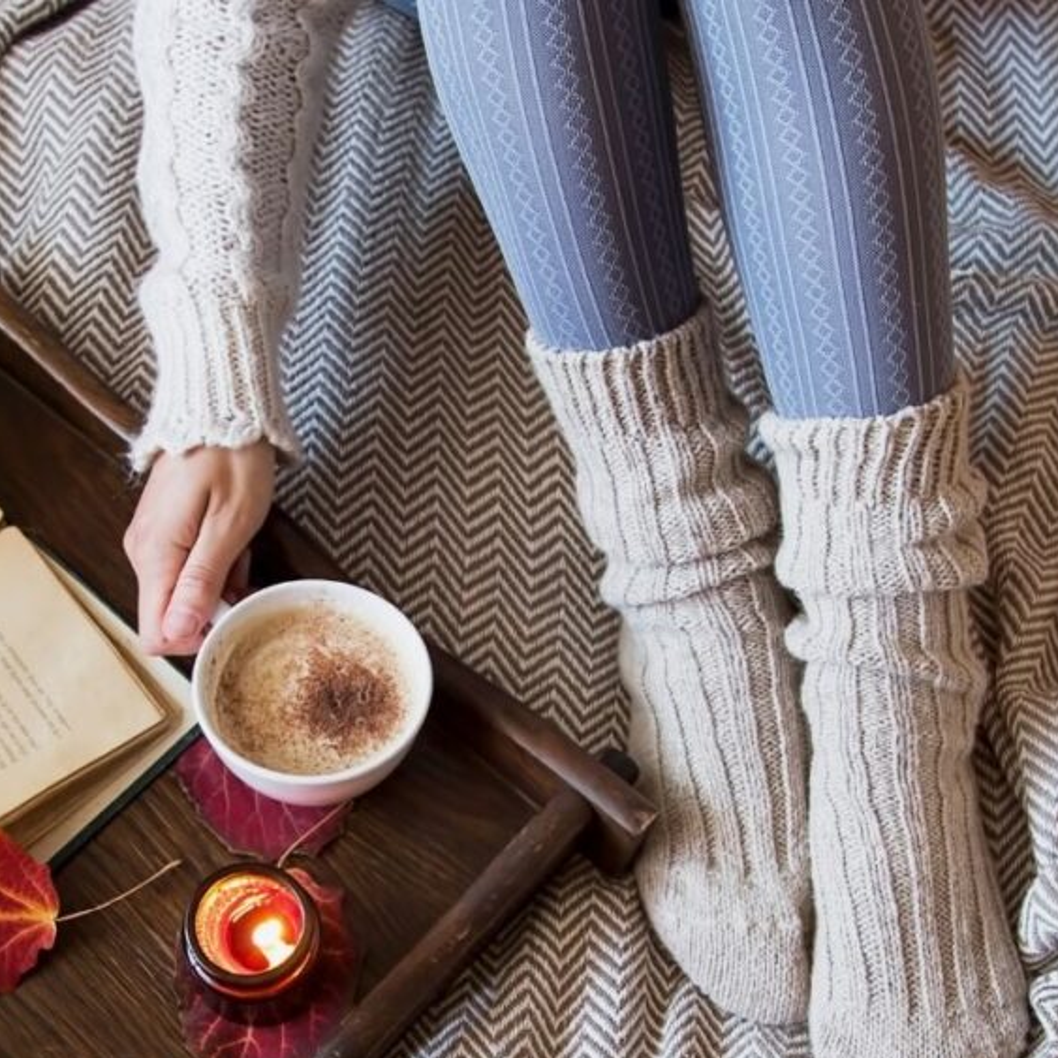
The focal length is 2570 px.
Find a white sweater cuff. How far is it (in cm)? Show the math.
Pixel: (211, 371)
Endpoints: (202, 284), (222, 446)
Apparent size = √((222 − 202)² + (446 − 284)²) = 163 px
True size ≈ 6.8 cm
Distance = focal length × true size / apparent size = 2570 × 6.8 / 163 = 107.2 cm
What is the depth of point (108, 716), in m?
1.066
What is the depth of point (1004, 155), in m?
1.210
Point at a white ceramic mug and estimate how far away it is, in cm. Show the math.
Pixel: (363, 615)
Endpoints: (200, 649), (421, 718)
Apparent size = √((421 − 200)² + (718 − 649)²) = 232 px
True size ≈ 9.5 cm
Distance = focal length × true size / apparent size = 2570 × 9.5 / 232 = 105.2 cm
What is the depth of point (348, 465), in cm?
117.2
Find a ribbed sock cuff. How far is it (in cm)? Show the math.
Pixel: (658, 459)
Endpoints: (602, 350), (724, 577)
Apparent size = √((724 − 602)² + (577 − 350)²) = 258 px
True size ≈ 10.7 cm
Distance = focal length × true size / apparent size = 2570 × 10.7 / 258 = 106.6 cm
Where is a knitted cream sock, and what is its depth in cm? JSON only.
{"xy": [897, 771], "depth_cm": 105.3}
